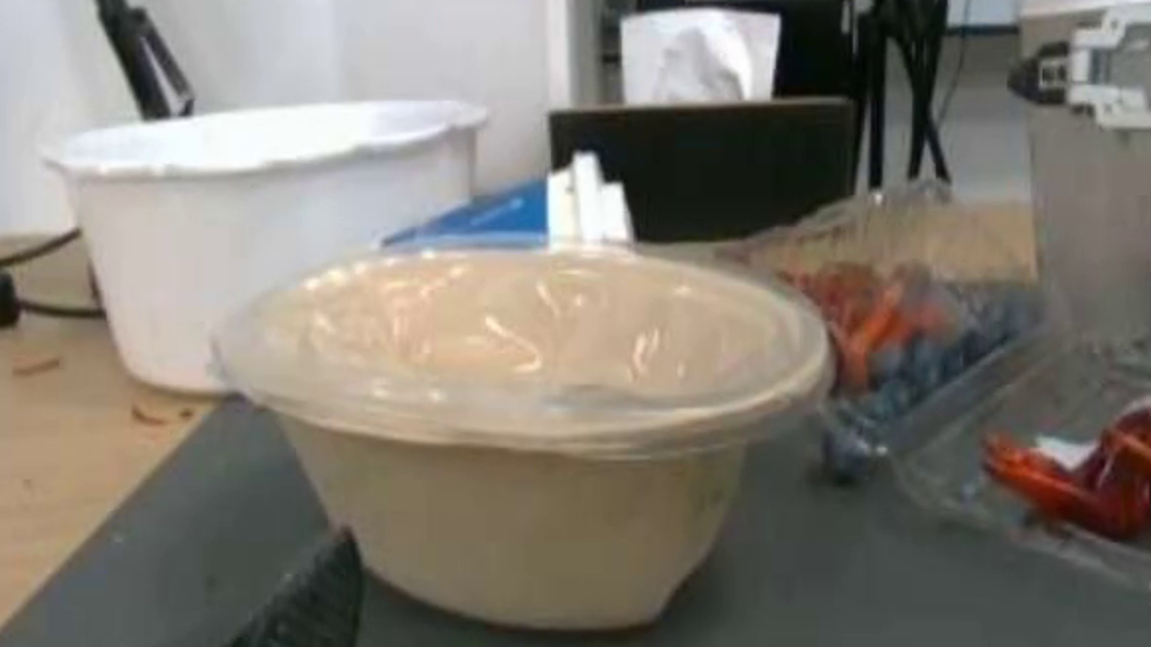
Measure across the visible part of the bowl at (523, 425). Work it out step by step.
Physical size: about 13.6 cm
Edges: (523, 249), (523, 626)
Size in the image = 626 - 249 = 377 px
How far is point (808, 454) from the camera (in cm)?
40.5
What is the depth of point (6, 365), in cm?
54.7
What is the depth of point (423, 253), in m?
0.389
